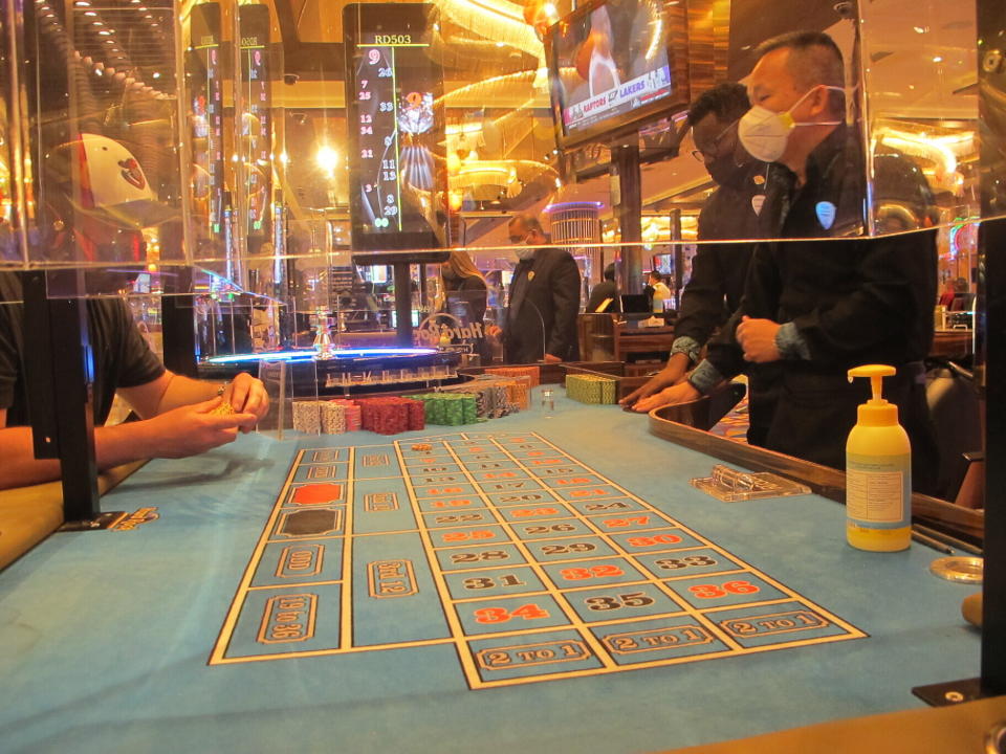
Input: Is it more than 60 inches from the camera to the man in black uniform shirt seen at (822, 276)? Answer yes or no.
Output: yes
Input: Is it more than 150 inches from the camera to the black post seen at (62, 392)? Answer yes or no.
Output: no
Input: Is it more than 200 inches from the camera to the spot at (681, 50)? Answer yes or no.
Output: no
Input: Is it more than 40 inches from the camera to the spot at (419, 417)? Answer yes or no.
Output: yes
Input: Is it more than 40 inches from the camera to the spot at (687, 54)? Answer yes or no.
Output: yes
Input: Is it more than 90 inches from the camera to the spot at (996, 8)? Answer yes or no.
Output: no
